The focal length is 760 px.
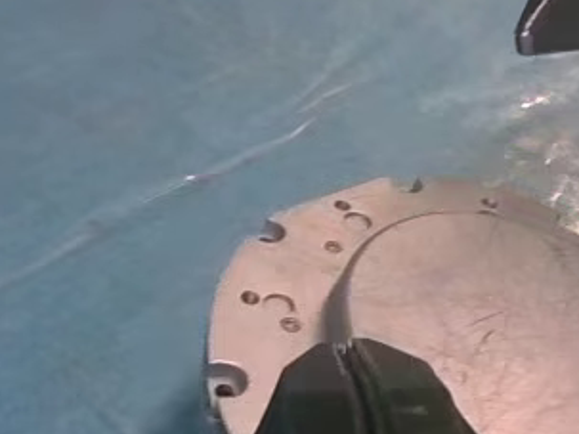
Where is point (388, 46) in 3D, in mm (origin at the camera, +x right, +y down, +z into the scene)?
(38, -64, 299)

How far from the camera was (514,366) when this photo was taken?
11.5 cm

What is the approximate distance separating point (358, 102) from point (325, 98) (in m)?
0.011

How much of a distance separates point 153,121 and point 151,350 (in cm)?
9.4

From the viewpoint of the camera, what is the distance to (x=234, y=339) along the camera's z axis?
118 millimetres

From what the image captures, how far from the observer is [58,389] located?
148mm

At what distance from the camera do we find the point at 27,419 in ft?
0.463

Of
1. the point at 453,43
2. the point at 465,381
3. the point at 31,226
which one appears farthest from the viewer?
the point at 453,43

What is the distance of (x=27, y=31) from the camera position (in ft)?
0.875

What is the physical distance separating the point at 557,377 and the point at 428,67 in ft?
0.637

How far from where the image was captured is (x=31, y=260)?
0.580 feet

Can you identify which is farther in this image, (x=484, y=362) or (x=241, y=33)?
(x=241, y=33)

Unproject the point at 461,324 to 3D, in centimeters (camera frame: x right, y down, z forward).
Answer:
(2.7, 1.7, 11.9)

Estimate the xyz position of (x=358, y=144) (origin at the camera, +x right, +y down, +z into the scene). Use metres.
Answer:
(0.022, -0.022, 0.241)

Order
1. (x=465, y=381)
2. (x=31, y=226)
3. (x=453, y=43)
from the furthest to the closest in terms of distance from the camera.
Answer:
(x=453, y=43) > (x=31, y=226) > (x=465, y=381)

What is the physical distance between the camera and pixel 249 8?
1.014ft

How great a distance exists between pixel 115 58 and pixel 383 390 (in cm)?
20.7

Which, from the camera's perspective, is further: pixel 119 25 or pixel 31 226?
pixel 119 25

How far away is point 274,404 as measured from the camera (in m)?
0.079

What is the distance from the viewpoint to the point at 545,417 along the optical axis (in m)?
0.108

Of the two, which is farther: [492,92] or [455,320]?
[492,92]

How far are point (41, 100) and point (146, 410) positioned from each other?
0.122 metres

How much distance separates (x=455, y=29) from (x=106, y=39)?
0.142 meters
